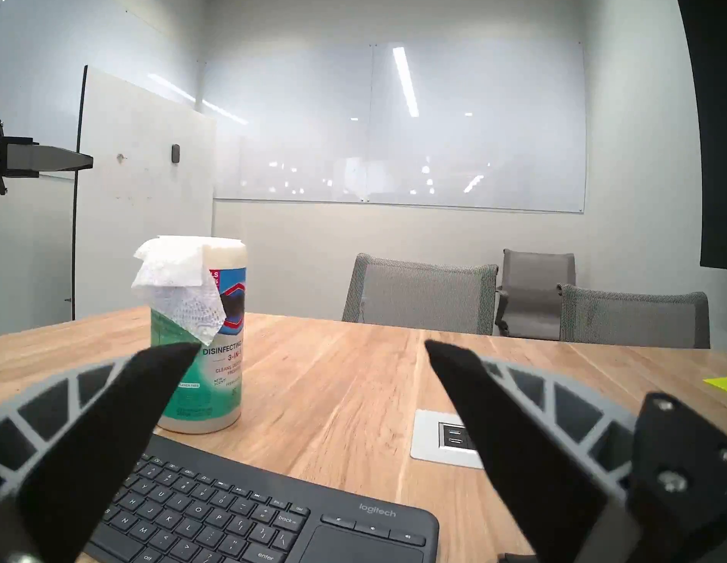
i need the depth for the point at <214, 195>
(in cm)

297.3cm

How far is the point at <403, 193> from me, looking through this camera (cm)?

267.8cm

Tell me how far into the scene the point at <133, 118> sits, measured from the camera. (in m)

1.901m

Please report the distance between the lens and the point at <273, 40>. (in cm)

275.4cm

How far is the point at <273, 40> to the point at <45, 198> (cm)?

214.3cm

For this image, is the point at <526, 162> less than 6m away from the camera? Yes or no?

yes

